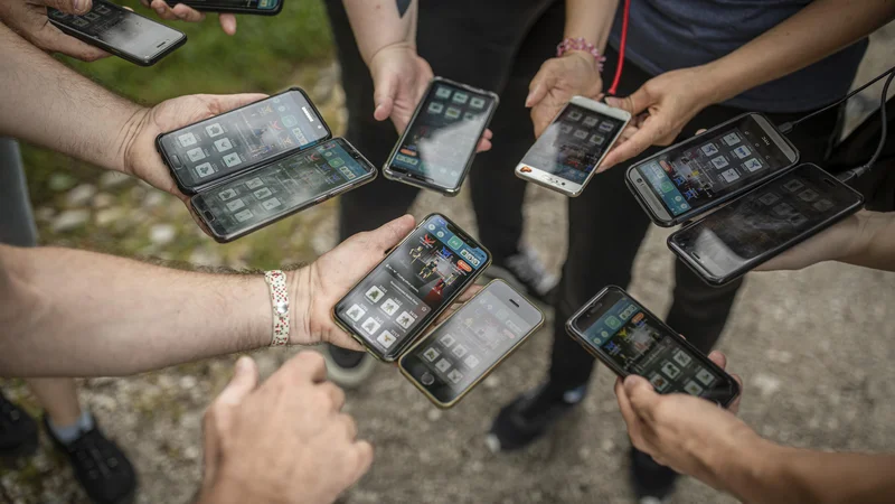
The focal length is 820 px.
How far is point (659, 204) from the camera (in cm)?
76.0
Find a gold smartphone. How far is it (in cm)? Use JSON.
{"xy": [470, 344], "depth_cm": 72.3}
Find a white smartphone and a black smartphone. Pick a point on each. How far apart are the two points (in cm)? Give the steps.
White smartphone: at (573, 146), depth ≈ 80.2 cm
Black smartphone: at (764, 224), depth ≈ 73.5 cm
Offset in the image plane ≈ 17.8 cm
Depth offset = 80.2 - 73.5 = 6.7 cm
Distance = √(offset in the image plane² + depth offset²) = √(17.8² + 6.7²) = 19.0 cm
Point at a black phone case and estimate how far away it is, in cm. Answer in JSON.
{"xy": [766, 254], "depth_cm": 71.8}
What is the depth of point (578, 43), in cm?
80.3
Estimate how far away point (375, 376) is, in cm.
101.6
